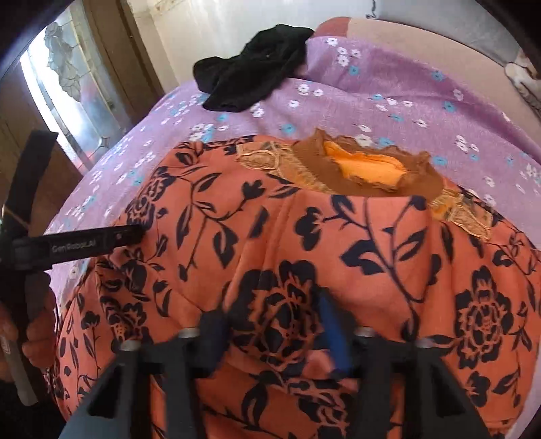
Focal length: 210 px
**Give me the range from the camera to the surface at <362, 244>. Use cm.**
10.4

**When you look at this photo, can you tell me which of the two, the surface at <153, 291> or the surface at <374, 236>, is positioned farther away from the camera that took it?**
surface at <153, 291>

**Now find how far the surface at <364, 78> is from the surface at <153, 291>. Use cm.**
47.0

**What depth would a depth sensor at the camera report for the surface at <294, 309>? Use cm.**
10.6

**What's nearer the camera in this picture, the surface at <364, 78> or the surface at <426, 141>?**
surface at <426, 141>

**How far does the surface at <297, 177> lie from the point of view of this shot? Use cm.**
18.2

